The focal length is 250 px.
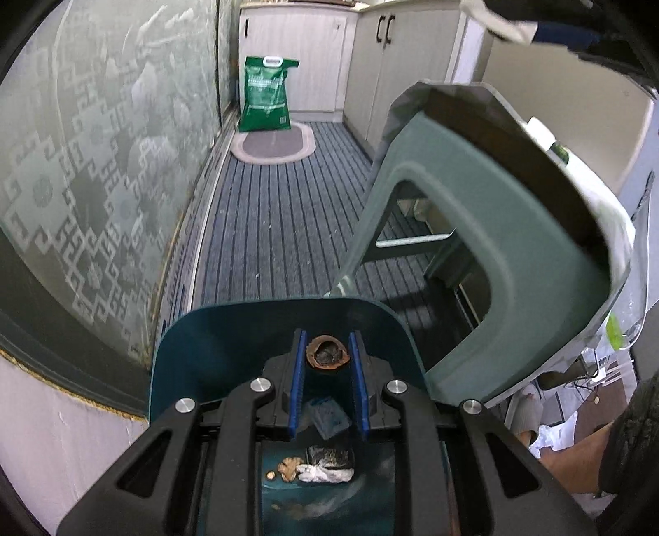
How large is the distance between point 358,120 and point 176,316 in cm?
113.3

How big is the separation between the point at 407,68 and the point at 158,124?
0.720m

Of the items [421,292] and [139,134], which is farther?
[421,292]

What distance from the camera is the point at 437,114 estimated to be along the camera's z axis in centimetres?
17.8

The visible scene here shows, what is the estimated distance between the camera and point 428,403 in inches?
2.66

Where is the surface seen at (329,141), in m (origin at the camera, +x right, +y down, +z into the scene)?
(0.010, -0.633, 1.102)

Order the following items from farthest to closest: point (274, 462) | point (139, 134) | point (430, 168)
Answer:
1. point (274, 462)
2. point (139, 134)
3. point (430, 168)

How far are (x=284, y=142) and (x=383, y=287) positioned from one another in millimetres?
849

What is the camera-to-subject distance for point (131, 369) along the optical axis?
23.4 centimetres

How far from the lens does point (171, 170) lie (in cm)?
41.2

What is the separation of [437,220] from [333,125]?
0.914 metres

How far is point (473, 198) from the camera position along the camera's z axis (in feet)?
0.536

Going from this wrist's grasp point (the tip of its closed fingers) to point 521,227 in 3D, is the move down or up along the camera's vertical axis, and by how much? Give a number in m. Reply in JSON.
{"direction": "up", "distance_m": 0.064}

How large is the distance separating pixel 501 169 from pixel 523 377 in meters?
0.147

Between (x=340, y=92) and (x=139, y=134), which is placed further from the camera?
(x=340, y=92)

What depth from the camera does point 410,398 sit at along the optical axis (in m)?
0.071

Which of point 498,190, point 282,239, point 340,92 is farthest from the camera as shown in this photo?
point 340,92

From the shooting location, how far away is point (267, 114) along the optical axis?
106.1 cm

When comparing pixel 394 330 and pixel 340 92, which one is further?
pixel 340 92

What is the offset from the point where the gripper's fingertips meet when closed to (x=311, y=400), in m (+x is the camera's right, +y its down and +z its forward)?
(-0.026, 0.184, 0.264)

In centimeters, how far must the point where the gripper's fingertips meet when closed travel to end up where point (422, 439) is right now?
8.2

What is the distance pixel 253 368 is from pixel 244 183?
2.313 ft

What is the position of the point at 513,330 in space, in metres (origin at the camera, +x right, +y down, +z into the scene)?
(0.126, 0.039, 0.134)

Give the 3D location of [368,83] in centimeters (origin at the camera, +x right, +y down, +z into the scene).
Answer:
(18.1, -81.9, 86.3)

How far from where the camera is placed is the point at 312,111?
123.0 cm

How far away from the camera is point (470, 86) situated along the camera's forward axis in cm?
12.8

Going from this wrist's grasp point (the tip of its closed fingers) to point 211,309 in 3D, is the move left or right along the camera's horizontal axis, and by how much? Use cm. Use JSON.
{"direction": "left", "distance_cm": 10.2}
